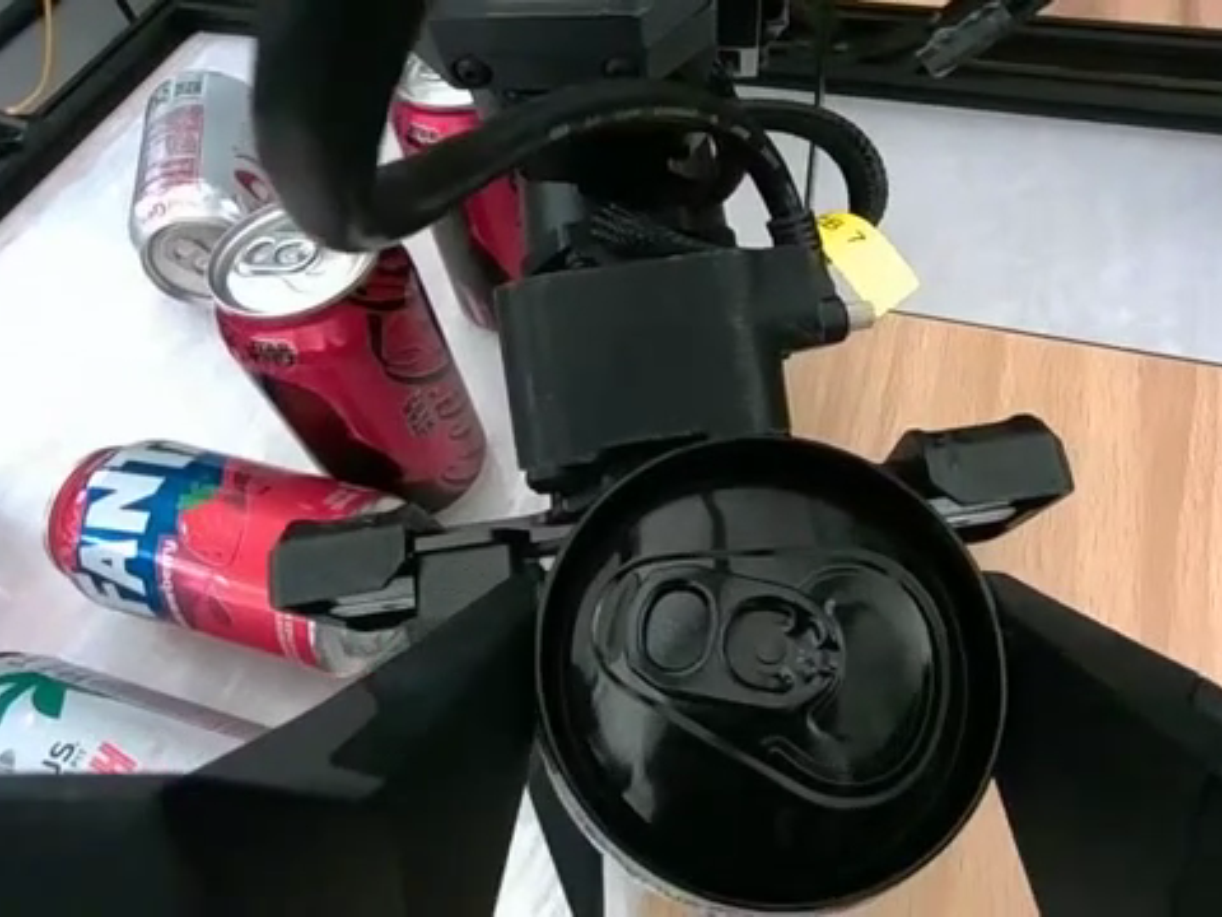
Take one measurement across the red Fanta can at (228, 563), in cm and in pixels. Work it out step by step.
True size ≈ 6.0 cm
Opposite edges: (208, 635), (257, 464)
Size in pixels = √((257 − 208)² + (635 − 464)²) = 178 px
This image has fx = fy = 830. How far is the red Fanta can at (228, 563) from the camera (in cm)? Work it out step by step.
Depth = focal length × true size ÷ size in pixels = 830 × 6.0 ÷ 178 = 28.0 cm
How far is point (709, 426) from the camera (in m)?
0.137
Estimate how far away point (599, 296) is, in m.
0.143
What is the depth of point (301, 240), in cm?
25.8
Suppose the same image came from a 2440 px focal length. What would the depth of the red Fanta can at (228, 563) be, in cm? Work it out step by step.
Depth = focal length × true size ÷ size in pixels = 2440 × 6.0 ÷ 178 = 82.2 cm
